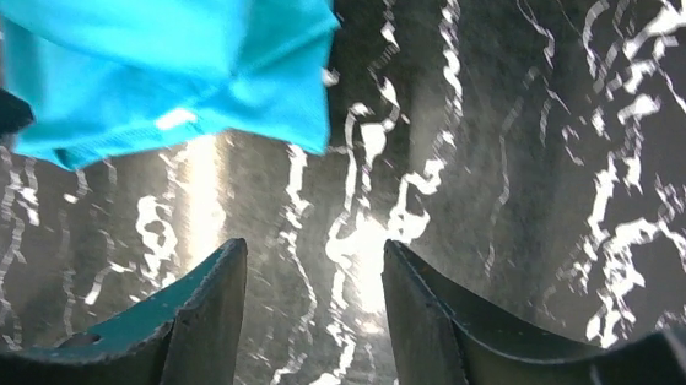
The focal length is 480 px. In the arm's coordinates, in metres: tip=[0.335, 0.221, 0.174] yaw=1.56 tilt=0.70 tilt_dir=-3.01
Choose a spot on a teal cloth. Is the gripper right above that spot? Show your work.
Teal cloth: pixel (167, 15)
Where the gripper would land: (346, 174)
Gap right in the picture ≈ -0.081 m
Gap up in the picture ≈ 0.087 m
Picture right, in the arm's axes = (cos(yaw), sin(yaw)) = (cos(1.56), sin(1.56)) = (0.011, 1.000)
Picture up, in the arm's axes = (-sin(yaw), cos(yaw)) = (-1.000, 0.011)
Move = gap right × picture right + gap up × picture up = -0.081 × (0.011, 1.000) + 0.087 × (-1.000, 0.011) = (-0.088, -0.080) m
Target = tip + move = (0.335, 0.221) + (-0.088, -0.080) = (0.247, 0.141) m
Length of the move = √((-0.088)² + (-0.080)²) = 0.119 m
Lined up (within 0.02 m)? 0.119 ≥ 0.02, so no
